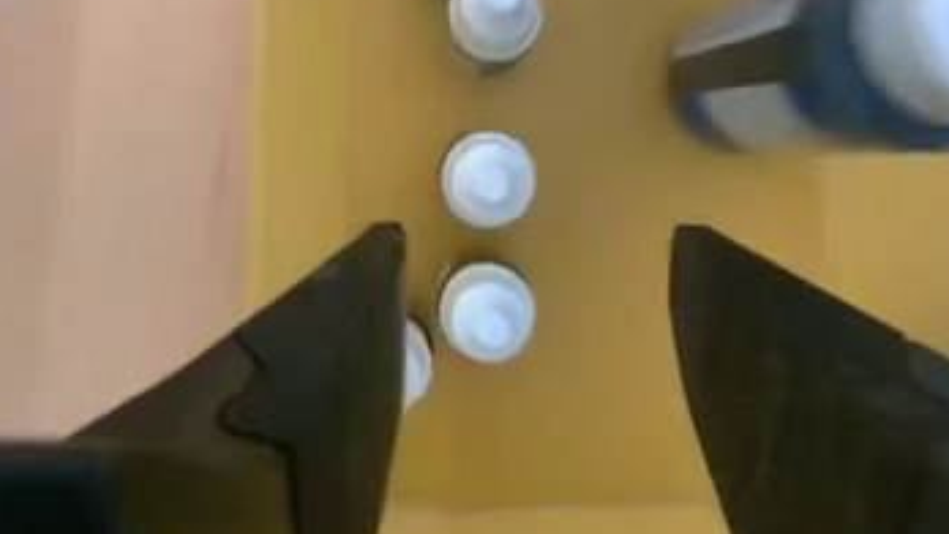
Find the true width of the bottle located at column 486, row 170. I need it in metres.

0.017 metres

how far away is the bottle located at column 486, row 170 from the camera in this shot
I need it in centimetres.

16.1 centimetres

